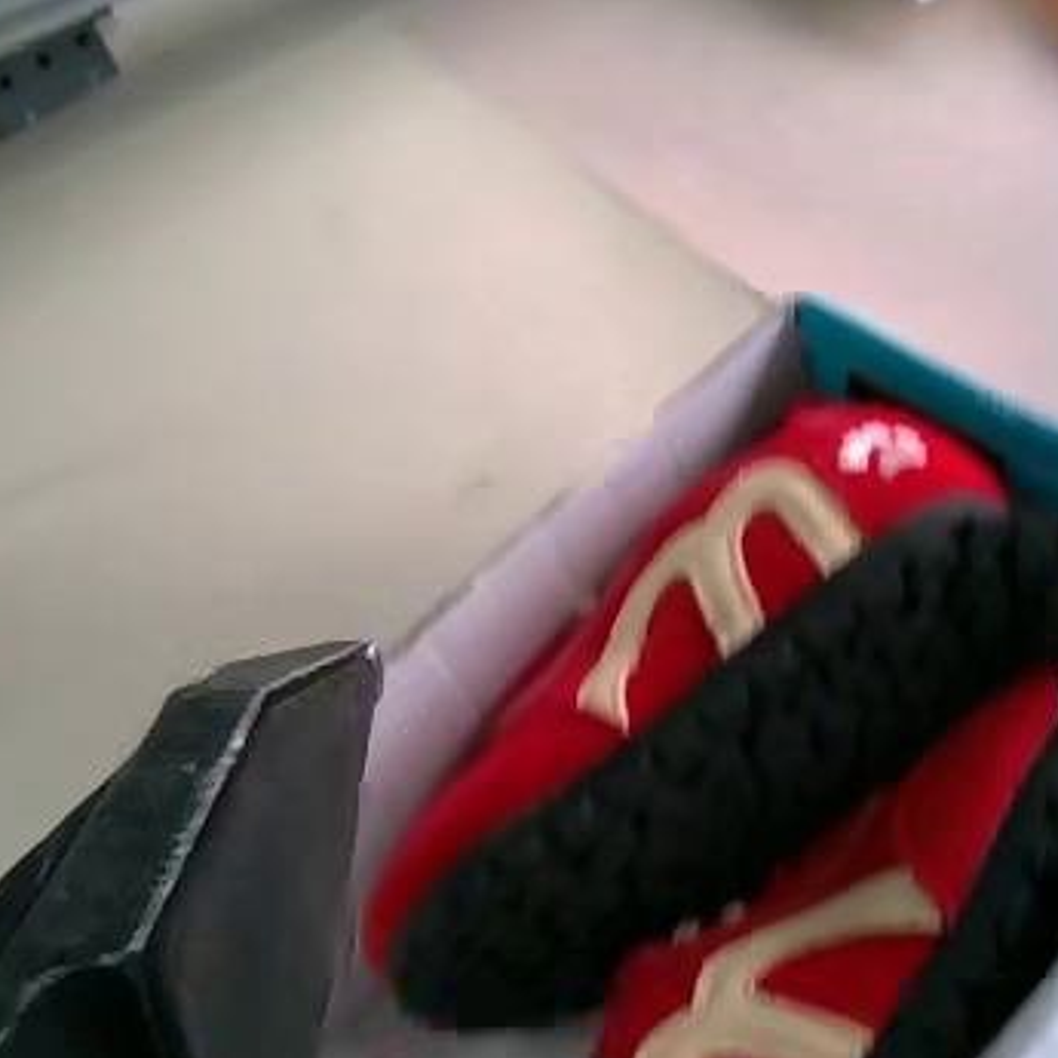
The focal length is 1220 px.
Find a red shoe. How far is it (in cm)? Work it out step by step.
Pixel: (826, 602)
Opposite edges: (400, 993), (979, 463)
Size in the image = sqrt((979 - 400)^2 + (993 - 463)^2) = 785 px
Physical size ≈ 15.6 cm
Distance = focal length * physical size / size in the image = 1220 * 15.6 / 785 = 24.2 cm
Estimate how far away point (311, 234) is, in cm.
42.1
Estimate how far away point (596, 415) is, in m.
0.350
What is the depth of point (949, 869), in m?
0.208
